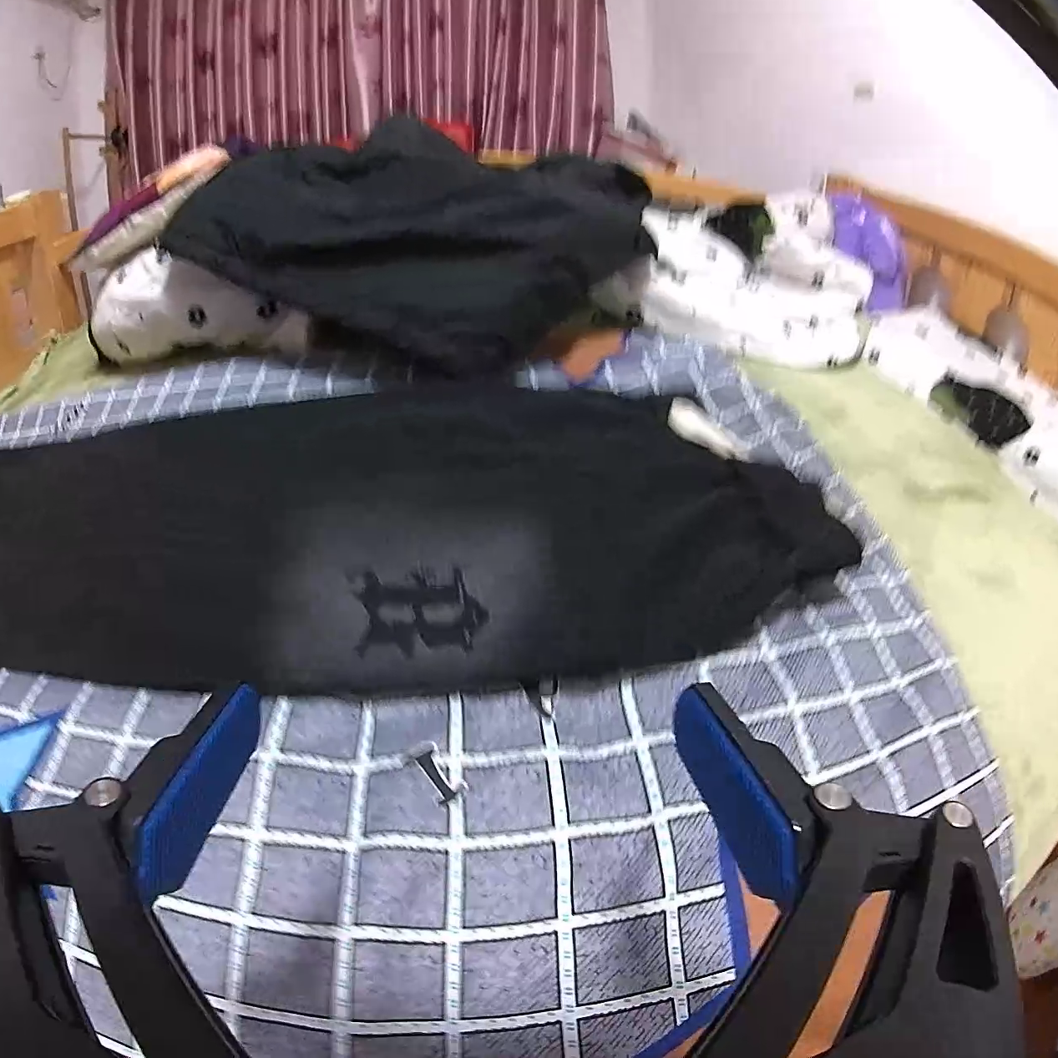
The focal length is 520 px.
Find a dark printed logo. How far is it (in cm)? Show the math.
Position in the image: (441, 615)
Opposite edges: (368, 614), (486, 609)
Apparent span = √((486 - 368)² + (614 - 609)²) = 118 px
Physical span ≈ 5.8 cm
Distance from the camera = focal length · physical span / apparent span = 520 · 5.8 / 118 = 25.6 cm
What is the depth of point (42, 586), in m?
0.263
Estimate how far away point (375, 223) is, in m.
0.455
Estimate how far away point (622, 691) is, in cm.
23.5
